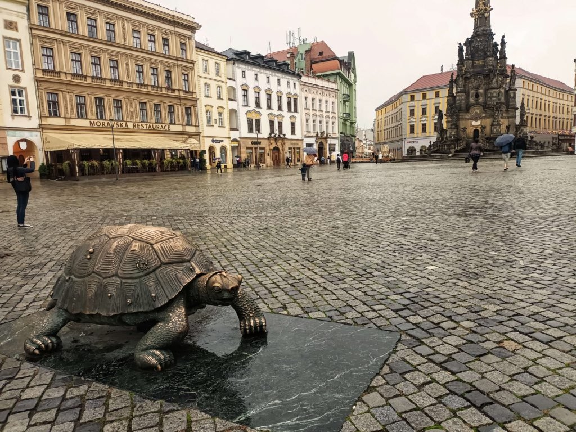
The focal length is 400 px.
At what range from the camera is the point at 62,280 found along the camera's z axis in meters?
3.04

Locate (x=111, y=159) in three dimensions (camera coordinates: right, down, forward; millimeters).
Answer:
(-15489, -4965, 34938)

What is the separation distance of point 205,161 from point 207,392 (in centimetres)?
4061

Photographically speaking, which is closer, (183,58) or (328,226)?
(328,226)

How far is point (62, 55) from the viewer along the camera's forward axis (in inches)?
1289

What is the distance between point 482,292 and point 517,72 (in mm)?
89261

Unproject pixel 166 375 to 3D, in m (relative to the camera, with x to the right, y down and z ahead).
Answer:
(-0.77, 1.02, 2.54)

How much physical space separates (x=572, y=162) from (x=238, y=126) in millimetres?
36697

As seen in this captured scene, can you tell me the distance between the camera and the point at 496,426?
2.00 meters

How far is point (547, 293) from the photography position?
3.77m

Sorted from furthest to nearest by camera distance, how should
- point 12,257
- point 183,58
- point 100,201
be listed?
point 183,58 > point 100,201 > point 12,257

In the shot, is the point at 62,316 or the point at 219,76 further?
the point at 219,76

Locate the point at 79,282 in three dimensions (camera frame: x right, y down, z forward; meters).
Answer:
(-1.50, 0.48, 2.87)

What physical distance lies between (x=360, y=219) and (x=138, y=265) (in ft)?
20.3

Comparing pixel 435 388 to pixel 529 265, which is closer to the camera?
pixel 435 388

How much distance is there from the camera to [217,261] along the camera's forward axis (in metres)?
5.34

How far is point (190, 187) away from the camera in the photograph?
20.0 metres

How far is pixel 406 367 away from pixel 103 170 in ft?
110

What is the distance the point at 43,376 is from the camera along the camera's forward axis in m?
2.60

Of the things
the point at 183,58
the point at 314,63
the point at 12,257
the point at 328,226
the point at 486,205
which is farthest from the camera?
the point at 314,63

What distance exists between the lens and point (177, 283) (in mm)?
2793

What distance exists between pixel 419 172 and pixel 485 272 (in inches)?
839

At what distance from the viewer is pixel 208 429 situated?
2.04m
